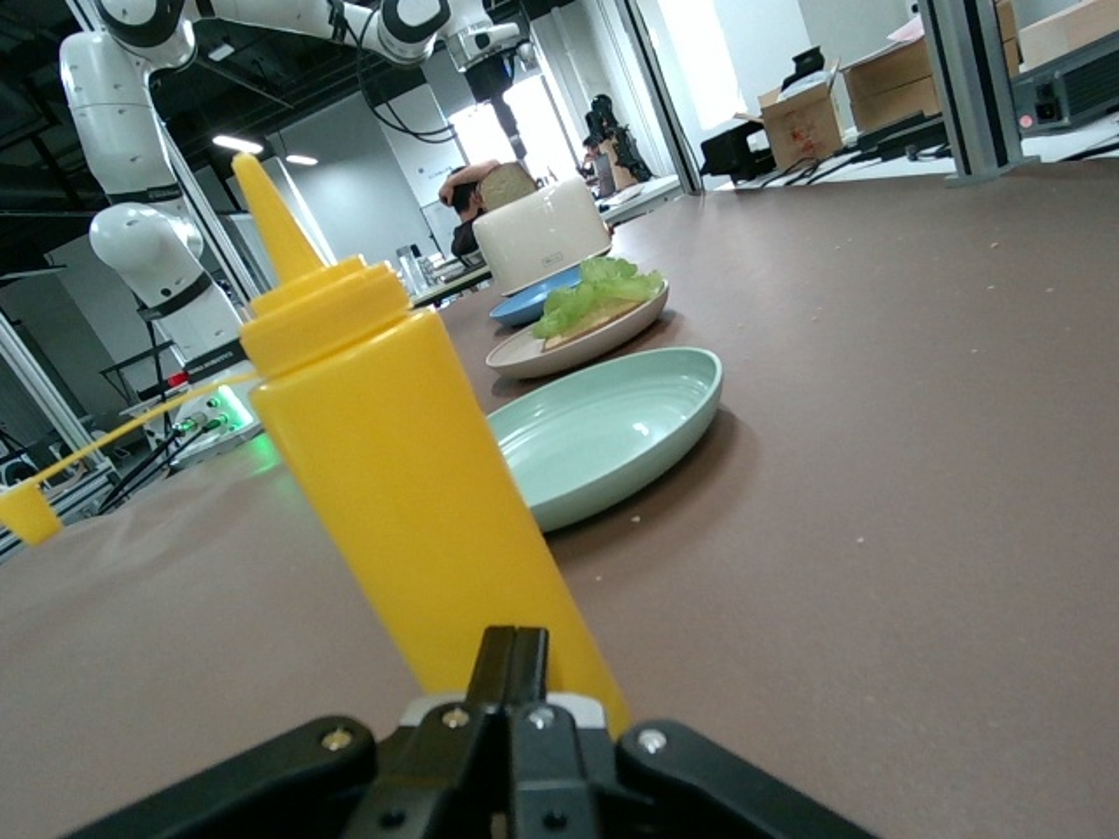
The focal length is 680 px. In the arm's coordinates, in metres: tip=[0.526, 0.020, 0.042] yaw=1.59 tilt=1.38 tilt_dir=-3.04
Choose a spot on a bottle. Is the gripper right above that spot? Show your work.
Bottle: pixel (394, 462)
Spot straight below the gripper: (519, 668)
Offset right in the image ≈ 0.008 m, after correcting for the viewing angle (in raw pixels, the point is left of the landing spot)
Offset up in the image ≈ -0.023 m, after correcting for the viewing angle (in raw pixels, the point is above the landing spot)
Image right, in the arm's axes = (cos(yaw), sin(yaw)) = (cos(1.59), sin(1.59)) = (-0.019, 1.000)
Image up, in the arm's axes = (-sin(yaw), cos(yaw)) = (-1.000, -0.019)
Move = offset right × image right + offset up × image up = 0.008 × (-0.019, 1.000) + (-0.023) × (-1.000, -0.019) = (0.023, 0.008) m
Goal = tip + move = (0.526, 0.020) + (0.023, 0.008) = (0.549, 0.028) m
Length of the move = √(0.023² + 0.008²) = 0.024 m
Lined up (within 0.02 m)? 0.024 ≥ 0.02, so no
